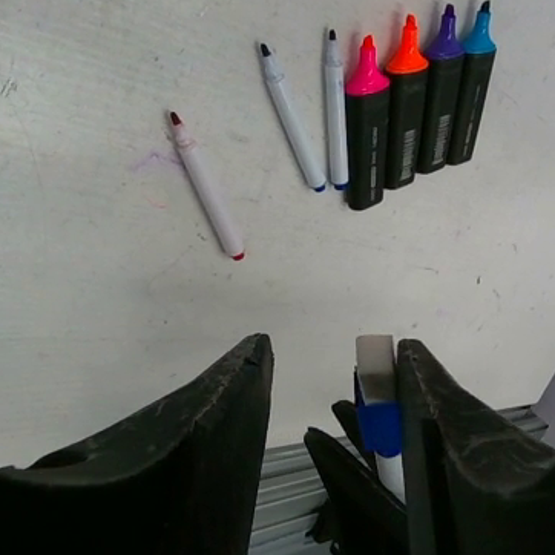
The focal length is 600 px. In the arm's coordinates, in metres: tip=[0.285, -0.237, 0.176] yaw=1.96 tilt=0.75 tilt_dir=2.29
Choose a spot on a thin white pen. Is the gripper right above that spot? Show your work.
Thin white pen: at (209, 193)
Where the gripper would land: (331, 351)
Offset right in the picture: about 0.048 m (as if seen from straight overhead; perspective puts the point's pixel left of the landing spot)
Offset up in the picture: about -0.038 m (as if seen from straight overhead; perspective puts the point's pixel above the landing spot)
Picture right, in the arm's axes = (cos(yaw), sin(yaw)) = (cos(1.96), sin(1.96)) = (-0.379, 0.925)
Picture up, in the arm's axes = (-sin(yaw), cos(yaw)) = (-0.925, -0.379)
Move = offset right * picture right + offset up * picture up = 0.048 * (-0.379, 0.925) + (-0.038) * (-0.925, -0.379) = (0.017, 0.059) m
Goal = tip + move = (0.285, -0.237) + (0.017, 0.059) = (0.302, -0.178) m
Distance to move = sqrt(0.017^2 + 0.059^2) = 0.061 m
Lined up (within 0.02 m)? 0.061 >= 0.02, so no
